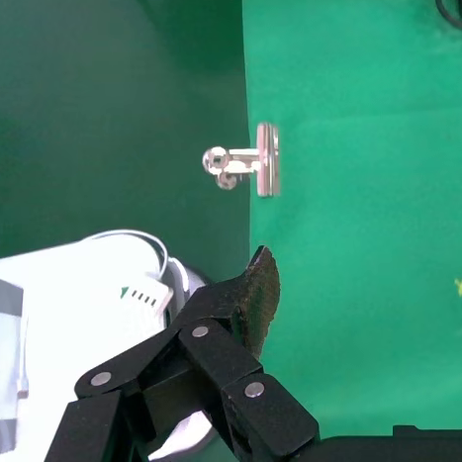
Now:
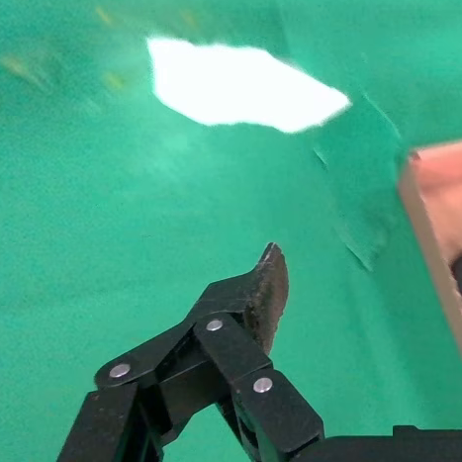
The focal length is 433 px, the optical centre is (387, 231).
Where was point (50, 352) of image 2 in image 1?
[402, 135]
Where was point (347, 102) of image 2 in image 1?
out of view
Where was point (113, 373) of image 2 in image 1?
on the gripper
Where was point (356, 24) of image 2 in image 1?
out of view
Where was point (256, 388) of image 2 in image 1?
on the gripper
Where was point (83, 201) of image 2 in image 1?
[408, 48]
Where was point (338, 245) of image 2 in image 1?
out of view
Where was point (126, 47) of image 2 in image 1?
out of view
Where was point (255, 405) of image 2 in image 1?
on the gripper
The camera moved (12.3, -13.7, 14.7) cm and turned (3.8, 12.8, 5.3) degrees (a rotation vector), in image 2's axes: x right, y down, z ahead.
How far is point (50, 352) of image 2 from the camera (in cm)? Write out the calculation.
Same point in image 1: (402, 135)
Lens distortion: small
With the camera's turn undone = (402, 135) rotated by (-3.8, -12.8, -5.3) degrees = (297, 167)
Parallax in x = 297 − 50 = 247 px
Pixels from centre = 297 − 387 = -90 px
Depth = (focal length × move right − pixels from centre × move ahead) ÷ parallax = (433 × 12.3 − (-90) × 14.7) ÷ 247 = (5325.9 − (-1323)) ÷ 247 = 6648.9 ÷ 247 = 26.9 cm
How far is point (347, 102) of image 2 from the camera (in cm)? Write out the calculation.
Same point in image 1: out of view, so can't triangulate
Depth ≈ 39.7 cm
